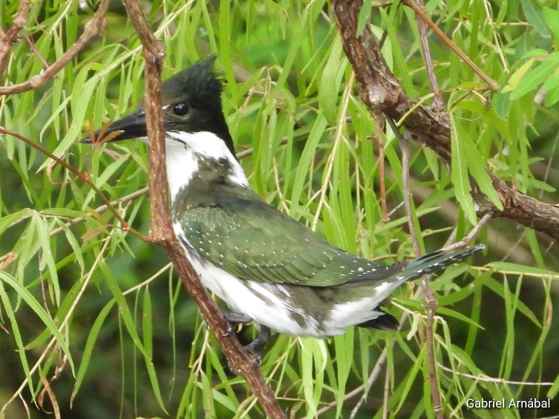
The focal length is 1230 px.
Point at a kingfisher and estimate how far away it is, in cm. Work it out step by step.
Location: (260, 232)
Edge pixels: (137, 109), (394, 329)
Span in the image = √((394 − 137)² + (329 − 109)²) = 338 px
Physical span ≈ 20.5 cm
Distance = focal length × physical span / span in the image = 1230 × 20.5 / 338 = 74.6 cm
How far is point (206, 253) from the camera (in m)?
0.748
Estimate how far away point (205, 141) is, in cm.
79.7
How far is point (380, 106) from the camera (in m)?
0.671
